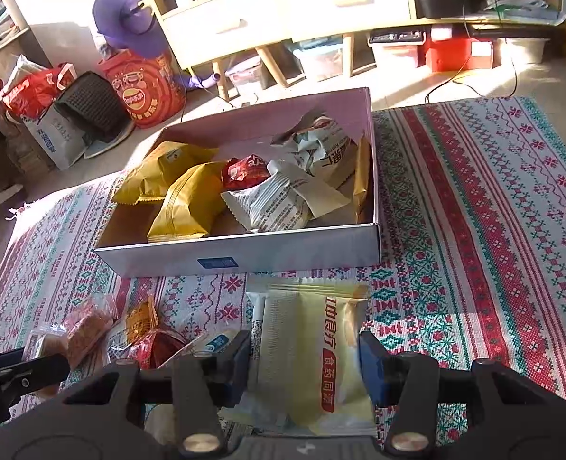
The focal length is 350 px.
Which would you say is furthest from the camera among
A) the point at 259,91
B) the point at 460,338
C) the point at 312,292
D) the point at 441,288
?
the point at 259,91

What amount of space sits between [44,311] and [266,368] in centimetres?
34.4

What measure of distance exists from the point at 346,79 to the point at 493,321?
106.8 cm

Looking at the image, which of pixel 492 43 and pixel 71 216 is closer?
pixel 71 216

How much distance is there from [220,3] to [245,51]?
217 millimetres

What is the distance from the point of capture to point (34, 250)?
1.385ft

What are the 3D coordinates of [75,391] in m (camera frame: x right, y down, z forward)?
(-0.051, 0.038, 0.068)

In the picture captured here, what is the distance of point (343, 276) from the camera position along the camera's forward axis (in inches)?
9.86

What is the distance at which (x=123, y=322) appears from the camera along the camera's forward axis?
0.273m

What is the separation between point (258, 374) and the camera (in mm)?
122

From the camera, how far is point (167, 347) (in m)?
0.216

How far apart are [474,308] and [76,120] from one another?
1.460m

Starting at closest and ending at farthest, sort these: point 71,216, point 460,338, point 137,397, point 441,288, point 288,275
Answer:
point 137,397 < point 460,338 < point 441,288 < point 288,275 < point 71,216

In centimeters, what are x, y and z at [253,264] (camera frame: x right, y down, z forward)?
(-2.3, 2.6, 26.6)

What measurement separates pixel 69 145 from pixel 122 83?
404 mm

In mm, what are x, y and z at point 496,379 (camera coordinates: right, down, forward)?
(54, 37, 72)

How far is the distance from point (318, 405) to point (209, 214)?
0.207 metres

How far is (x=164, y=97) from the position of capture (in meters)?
1.241

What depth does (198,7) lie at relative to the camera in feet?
3.001

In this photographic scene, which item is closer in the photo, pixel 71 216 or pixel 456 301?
pixel 456 301

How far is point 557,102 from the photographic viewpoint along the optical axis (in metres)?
0.773

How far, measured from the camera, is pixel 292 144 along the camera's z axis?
29.4cm

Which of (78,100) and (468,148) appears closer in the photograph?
(468,148)
